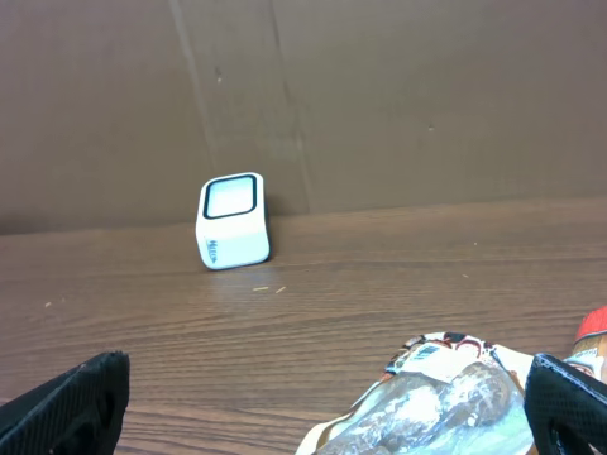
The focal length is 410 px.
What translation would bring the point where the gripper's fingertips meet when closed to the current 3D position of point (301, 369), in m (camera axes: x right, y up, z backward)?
(-0.006, -0.089, -0.262)

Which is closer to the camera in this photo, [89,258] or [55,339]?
[55,339]

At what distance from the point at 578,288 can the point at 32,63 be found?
834 millimetres

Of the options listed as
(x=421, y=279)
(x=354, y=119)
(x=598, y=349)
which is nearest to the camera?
(x=598, y=349)

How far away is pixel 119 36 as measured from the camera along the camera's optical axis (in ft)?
2.044

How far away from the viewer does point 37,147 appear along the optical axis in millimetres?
758

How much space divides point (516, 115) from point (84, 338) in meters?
0.600

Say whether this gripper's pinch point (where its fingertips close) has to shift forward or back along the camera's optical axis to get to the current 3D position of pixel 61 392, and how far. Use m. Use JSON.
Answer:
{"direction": "back", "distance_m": 0.020}

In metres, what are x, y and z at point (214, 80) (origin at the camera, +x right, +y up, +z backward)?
(-0.132, 0.220, -0.618)

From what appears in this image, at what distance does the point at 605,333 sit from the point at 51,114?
0.825 meters

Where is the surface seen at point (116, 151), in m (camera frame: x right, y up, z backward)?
(-0.318, 0.131, -0.717)

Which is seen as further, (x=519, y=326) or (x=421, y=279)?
(x=421, y=279)

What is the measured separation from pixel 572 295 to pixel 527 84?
29.1 centimetres

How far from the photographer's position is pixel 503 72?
20.44 inches

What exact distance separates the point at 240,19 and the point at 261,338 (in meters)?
0.432

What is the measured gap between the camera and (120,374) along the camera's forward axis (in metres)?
0.095

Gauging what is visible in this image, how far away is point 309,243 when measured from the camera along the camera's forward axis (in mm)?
576

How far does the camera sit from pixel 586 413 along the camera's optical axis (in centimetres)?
7.1

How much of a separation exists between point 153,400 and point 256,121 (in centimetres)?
41.8

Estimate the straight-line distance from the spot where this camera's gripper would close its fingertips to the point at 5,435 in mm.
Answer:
59

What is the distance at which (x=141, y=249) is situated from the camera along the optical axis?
2.143ft

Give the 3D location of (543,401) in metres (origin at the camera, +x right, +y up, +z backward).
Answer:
(0.052, -0.037, -0.085)

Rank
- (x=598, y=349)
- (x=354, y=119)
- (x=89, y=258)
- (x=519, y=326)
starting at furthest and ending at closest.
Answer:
(x=89, y=258) > (x=354, y=119) > (x=519, y=326) > (x=598, y=349)

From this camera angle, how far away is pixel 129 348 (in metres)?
0.430

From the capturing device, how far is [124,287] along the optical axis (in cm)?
55.0

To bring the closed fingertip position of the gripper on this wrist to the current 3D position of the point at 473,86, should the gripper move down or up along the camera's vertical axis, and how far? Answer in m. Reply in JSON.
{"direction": "up", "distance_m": 0.224}

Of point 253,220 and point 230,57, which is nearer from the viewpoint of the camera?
point 253,220
